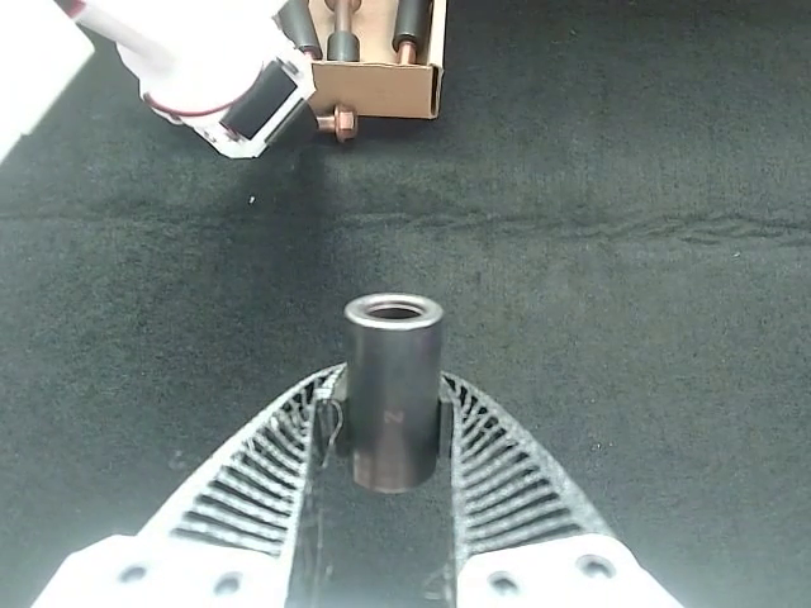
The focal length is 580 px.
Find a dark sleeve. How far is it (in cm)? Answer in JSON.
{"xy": [393, 362], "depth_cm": 11.2}
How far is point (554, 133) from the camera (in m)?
0.316
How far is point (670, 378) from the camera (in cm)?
26.6
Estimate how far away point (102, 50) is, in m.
0.334
